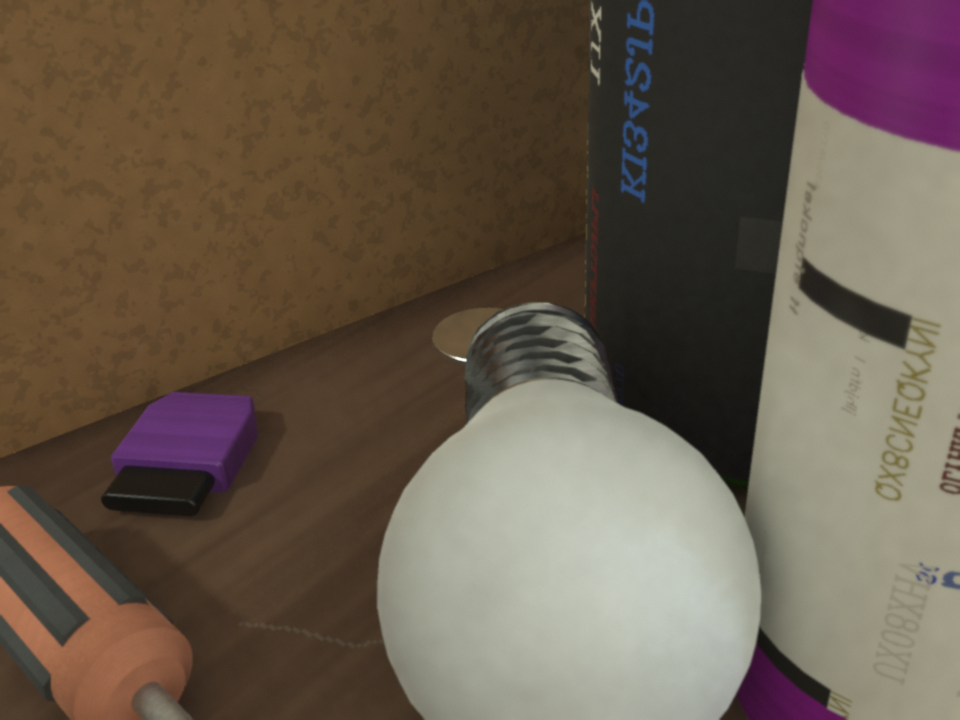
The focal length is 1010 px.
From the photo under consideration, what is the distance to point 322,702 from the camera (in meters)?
0.153

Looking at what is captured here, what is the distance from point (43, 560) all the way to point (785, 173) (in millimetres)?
127

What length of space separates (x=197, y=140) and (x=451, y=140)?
64 millimetres

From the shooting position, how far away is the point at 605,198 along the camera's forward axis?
0.180 meters

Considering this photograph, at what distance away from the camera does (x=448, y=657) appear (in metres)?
0.116

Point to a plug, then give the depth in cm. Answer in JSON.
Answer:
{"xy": [181, 453], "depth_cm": 19.4}

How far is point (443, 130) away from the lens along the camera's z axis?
241 millimetres

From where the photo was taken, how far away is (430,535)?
12.1 cm

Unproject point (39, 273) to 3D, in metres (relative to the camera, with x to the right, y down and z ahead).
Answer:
(-0.086, -0.017, 0.197)

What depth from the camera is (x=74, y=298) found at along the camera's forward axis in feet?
0.666

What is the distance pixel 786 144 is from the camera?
5.90 inches

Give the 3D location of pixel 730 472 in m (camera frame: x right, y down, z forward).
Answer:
(0.046, 0.020, 0.184)

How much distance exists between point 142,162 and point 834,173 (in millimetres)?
143

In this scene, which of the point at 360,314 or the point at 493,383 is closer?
the point at 493,383

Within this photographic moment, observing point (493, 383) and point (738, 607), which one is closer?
point (738, 607)

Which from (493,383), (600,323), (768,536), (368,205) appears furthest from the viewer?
(368,205)

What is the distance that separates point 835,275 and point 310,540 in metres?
0.111

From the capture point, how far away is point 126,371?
0.711 ft
